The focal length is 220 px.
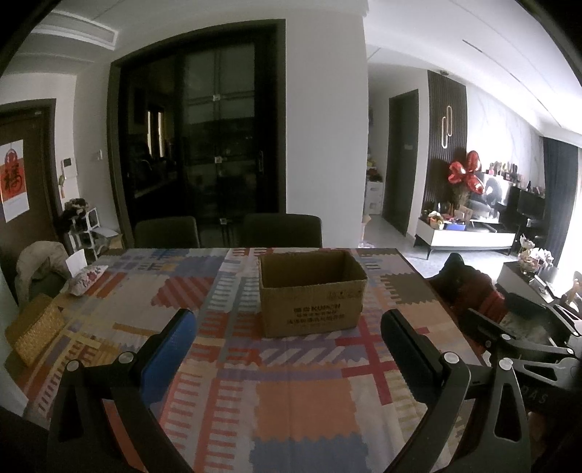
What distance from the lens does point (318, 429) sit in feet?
0.967

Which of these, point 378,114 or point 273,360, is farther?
point 378,114

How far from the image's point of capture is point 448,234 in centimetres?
214.2

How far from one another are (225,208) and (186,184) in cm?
39.8

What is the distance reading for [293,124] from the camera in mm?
1387

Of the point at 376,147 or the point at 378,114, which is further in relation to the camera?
the point at 376,147

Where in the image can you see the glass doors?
[215, 145]

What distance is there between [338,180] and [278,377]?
57.14 inches

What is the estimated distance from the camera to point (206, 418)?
302mm

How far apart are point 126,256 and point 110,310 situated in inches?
16.70

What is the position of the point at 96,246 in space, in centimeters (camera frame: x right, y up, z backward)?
(-180.8, 0.7, -153.3)

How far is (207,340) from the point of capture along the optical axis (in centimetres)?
48.7

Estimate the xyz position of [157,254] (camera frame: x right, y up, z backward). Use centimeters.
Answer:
(-58.9, -3.3, -88.6)

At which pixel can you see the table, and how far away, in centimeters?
[298, 400], 35.3 centimeters

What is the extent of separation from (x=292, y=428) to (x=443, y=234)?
260.7cm

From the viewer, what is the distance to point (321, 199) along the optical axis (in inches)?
64.40

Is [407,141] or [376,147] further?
[376,147]

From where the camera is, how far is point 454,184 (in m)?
2.189

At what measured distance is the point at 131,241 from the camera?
5.841ft
